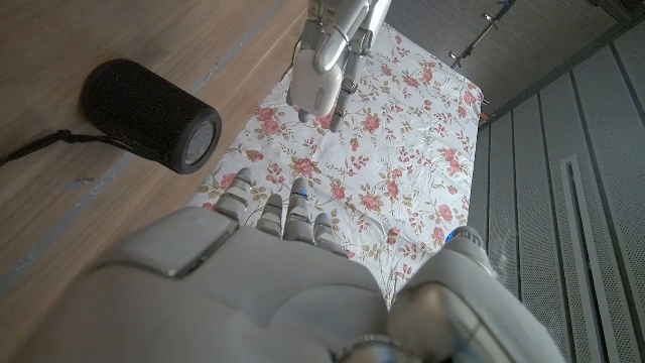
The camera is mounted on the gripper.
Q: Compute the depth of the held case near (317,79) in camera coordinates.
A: 0.187 meters
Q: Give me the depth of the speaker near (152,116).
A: 0.219 meters
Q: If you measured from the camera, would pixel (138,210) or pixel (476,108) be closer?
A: Pixel (138,210)
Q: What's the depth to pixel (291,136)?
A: 0.711 meters
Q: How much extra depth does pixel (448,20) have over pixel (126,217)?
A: 1.223 meters
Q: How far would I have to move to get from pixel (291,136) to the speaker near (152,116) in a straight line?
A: 0.504 meters
